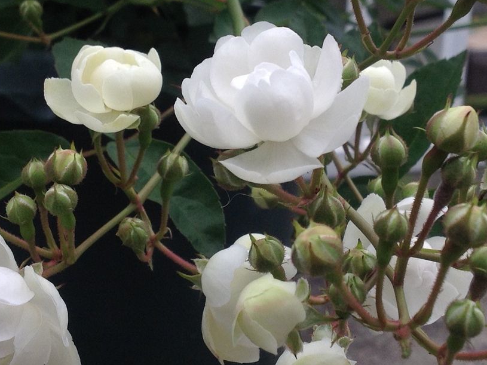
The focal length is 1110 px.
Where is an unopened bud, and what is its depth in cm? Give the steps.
Position in the image: (454, 129)
Edges: (426, 135), (477, 123)
Apparent size = √((477 - 426)² + (135 - 123)²) = 52 px
Real size ≈ 1.3 cm
Distance from the camera = focal length · real size / apparent size = 1110 · 1.3 / 52 = 27.8 cm
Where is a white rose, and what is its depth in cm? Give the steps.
Position in the image: (270, 103)
Edges: (177, 100), (362, 106)
Apparent size = √((362 - 177)² + (106 - 100)²) = 185 px
Real size ≈ 4.6 cm
Distance from the camera = focal length · real size / apparent size = 1110 · 4.6 / 185 = 27.6 cm
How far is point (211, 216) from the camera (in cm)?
36.0
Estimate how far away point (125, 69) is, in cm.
30.7
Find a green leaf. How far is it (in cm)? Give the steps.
Position in the image: (184, 199)
Edges: (131, 140), (223, 246)
Apparent size = √((223 - 131)² + (246 - 140)²) = 140 px
Real size ≈ 4.6 cm
Distance from the camera = focal length · real size / apparent size = 1110 · 4.6 / 140 = 36.5 cm
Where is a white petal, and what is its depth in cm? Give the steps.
Position in the image: (271, 163)
Edges: (224, 165), (318, 161)
Apparent size = √((318 - 224)² + (165 - 161)²) = 94 px
Real size ≈ 2.3 cm
Distance from the camera = focal length · real size / apparent size = 1110 · 2.3 / 94 = 27.2 cm
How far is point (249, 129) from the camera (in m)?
0.27
